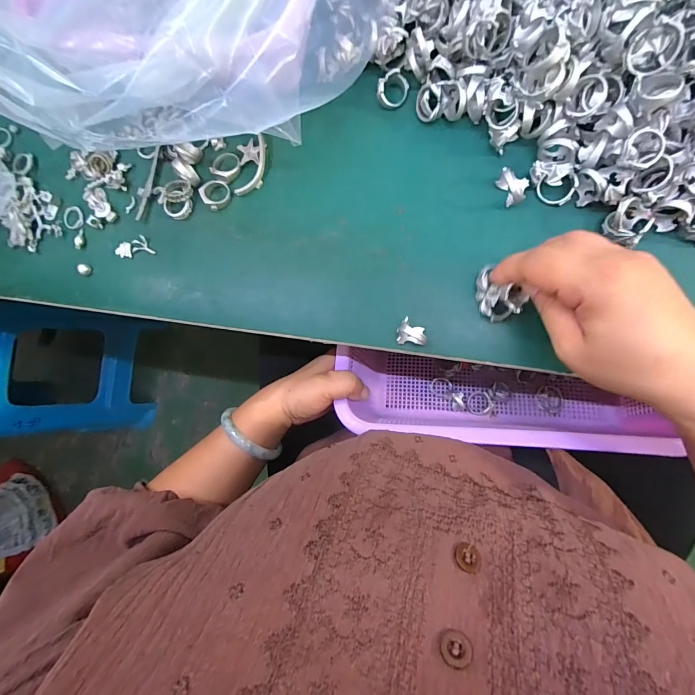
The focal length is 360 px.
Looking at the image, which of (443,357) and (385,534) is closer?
(385,534)

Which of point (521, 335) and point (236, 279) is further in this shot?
point (236, 279)

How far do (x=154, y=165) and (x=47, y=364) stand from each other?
34.94 inches

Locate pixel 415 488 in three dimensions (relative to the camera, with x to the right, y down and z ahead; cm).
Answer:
(4.0, 8.2, 21.0)

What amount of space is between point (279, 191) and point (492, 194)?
0.170 meters

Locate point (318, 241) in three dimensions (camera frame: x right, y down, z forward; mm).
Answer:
(-23, -86, 292)

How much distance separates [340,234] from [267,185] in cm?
7.8

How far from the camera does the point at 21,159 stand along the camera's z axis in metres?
0.338

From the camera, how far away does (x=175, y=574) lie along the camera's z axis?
0.170 metres

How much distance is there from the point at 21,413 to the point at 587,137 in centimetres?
101.5

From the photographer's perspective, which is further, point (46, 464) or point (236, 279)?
point (46, 464)

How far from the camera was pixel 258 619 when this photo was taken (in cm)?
15.0

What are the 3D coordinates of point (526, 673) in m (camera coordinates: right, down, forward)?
(0.069, 0.125, 0.138)

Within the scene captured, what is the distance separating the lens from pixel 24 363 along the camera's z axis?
873mm

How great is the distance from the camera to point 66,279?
324mm

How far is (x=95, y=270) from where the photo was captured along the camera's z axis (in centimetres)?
32.3

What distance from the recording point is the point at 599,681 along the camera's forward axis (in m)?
0.134

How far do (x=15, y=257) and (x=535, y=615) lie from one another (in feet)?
1.500

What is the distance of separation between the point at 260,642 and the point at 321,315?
205 mm

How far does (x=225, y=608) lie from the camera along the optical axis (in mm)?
153

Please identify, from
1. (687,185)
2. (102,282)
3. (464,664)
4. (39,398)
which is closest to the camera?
(464,664)

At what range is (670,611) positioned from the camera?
152 millimetres

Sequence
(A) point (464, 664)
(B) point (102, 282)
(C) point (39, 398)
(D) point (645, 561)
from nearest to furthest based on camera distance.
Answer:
(A) point (464, 664)
(D) point (645, 561)
(B) point (102, 282)
(C) point (39, 398)
